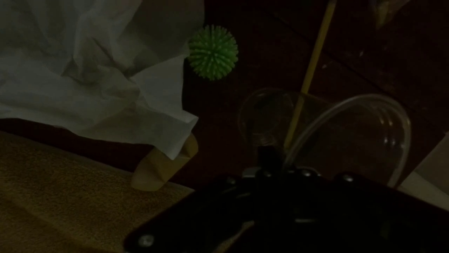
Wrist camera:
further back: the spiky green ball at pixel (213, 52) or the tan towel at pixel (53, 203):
the tan towel
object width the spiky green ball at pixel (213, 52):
4 cm
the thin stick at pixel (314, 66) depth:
24 cm
